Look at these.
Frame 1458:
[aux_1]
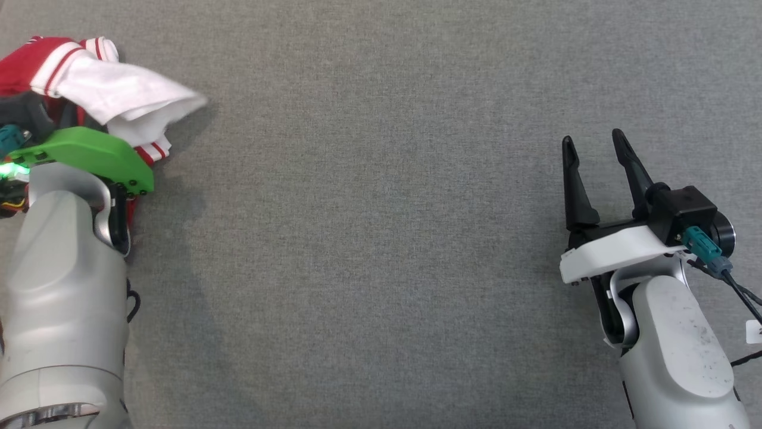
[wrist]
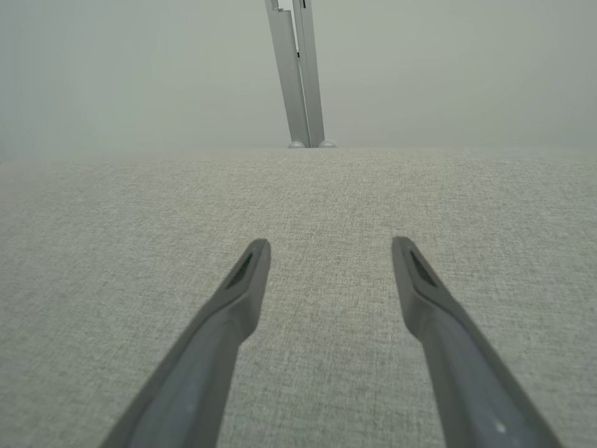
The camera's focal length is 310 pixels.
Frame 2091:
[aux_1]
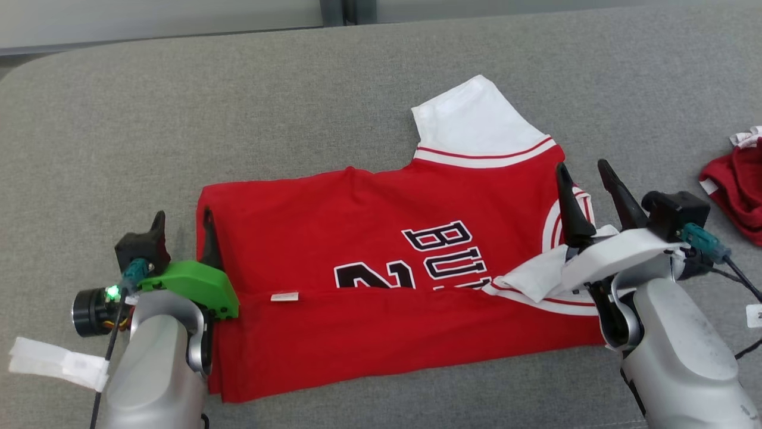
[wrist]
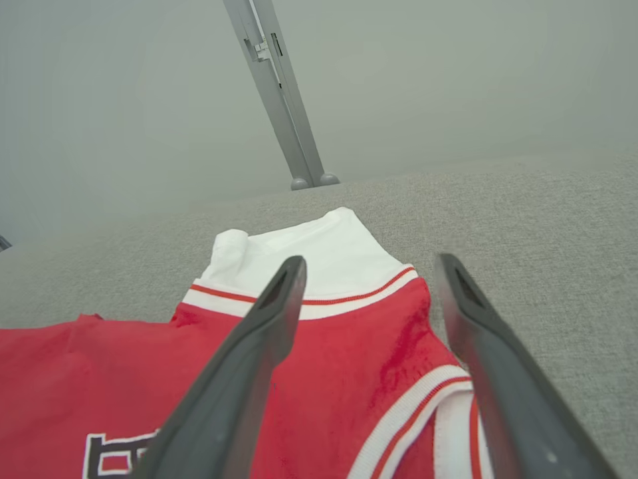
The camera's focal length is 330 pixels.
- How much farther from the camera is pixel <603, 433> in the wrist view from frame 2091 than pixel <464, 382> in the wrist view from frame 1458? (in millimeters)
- 57 mm
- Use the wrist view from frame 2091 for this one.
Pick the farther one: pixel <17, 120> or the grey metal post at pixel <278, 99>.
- pixel <17, 120>
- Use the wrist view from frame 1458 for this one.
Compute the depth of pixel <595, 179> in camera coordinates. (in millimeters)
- about 199 mm
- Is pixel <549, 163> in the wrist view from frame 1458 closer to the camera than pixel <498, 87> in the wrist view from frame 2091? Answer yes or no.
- yes
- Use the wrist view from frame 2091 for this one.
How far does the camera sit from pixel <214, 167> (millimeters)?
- about 739 mm
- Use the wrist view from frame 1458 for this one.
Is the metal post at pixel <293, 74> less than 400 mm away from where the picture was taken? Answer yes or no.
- no
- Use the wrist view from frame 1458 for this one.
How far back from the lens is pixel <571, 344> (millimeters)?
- about 113 mm
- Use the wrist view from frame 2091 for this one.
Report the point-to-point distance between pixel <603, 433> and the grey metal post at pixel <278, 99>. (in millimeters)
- about 630 mm
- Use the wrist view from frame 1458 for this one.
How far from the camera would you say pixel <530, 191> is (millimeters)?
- about 195 mm
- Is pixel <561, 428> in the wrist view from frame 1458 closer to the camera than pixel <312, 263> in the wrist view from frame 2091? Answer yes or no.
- yes
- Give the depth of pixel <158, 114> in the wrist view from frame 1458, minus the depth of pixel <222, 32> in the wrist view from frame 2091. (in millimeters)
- 134 mm
